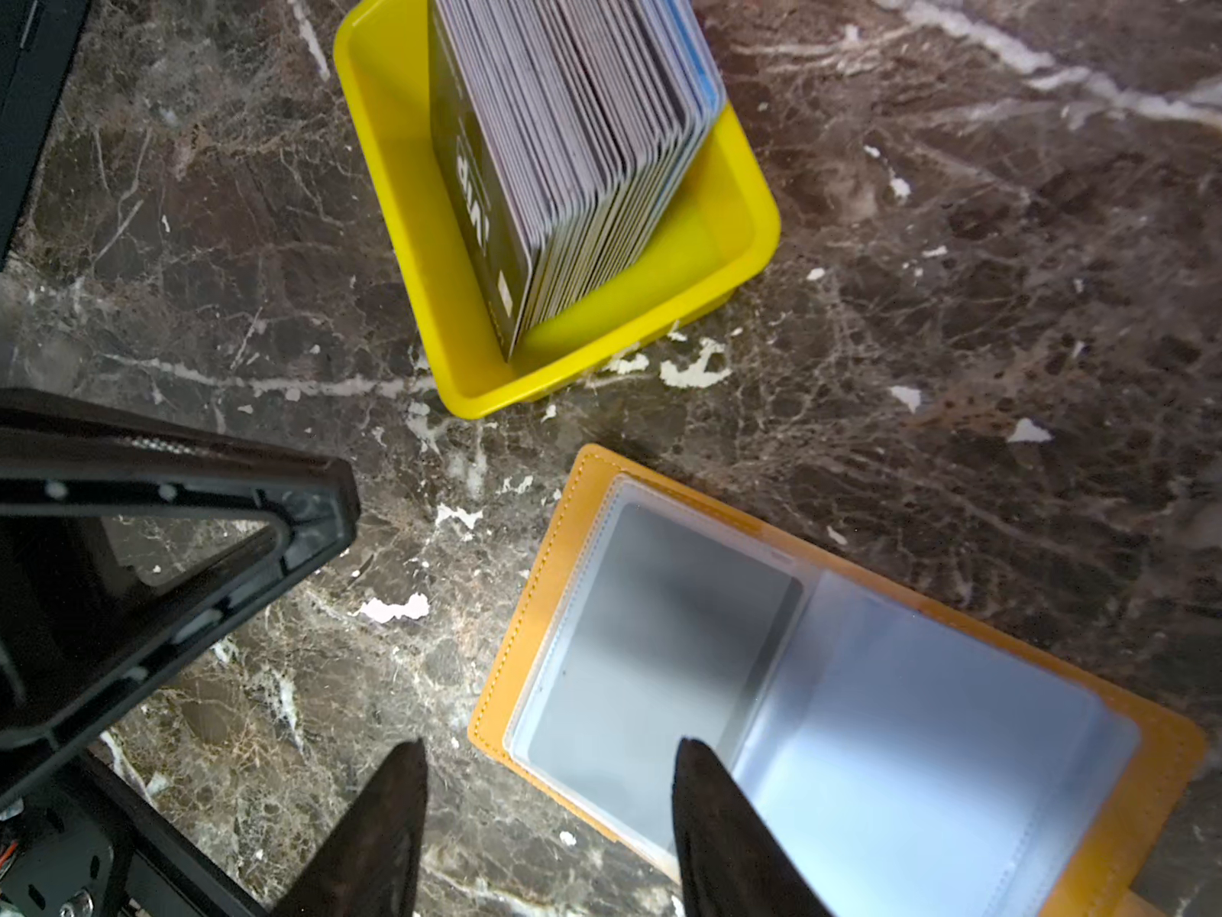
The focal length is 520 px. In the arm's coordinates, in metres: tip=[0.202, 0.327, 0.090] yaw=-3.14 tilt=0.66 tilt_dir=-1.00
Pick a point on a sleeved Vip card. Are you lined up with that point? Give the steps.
Sleeved Vip card: pixel (578, 90)
Going straight down, the gripper lands at: (624, 670)
Gap right in the image ≈ 0.000 m
Gap up in the image ≈ 0.142 m
Image right, in the arm's axes = (cos(yaw), sin(yaw)) = (cos(-3.14), sin(-3.14)) = (-1.000, -0.002)
Image up, in the arm's axes = (-sin(yaw), cos(yaw)) = (0.002, -1.000)
Move = gap right × image right + gap up × image up = 0.000 × (-1.000, -0.002) + 0.142 × (0.002, -1.000) = (0.000, -0.142) m
New position = tip + move = (0.202, 0.327) + (0.000, -0.142) = (0.202, 0.185) m
Distance to move = √(0.000² + (-0.142)²) = 0.142 m
Lined up (within 0.02 m)? 0.142 ≥ 0.02, so no
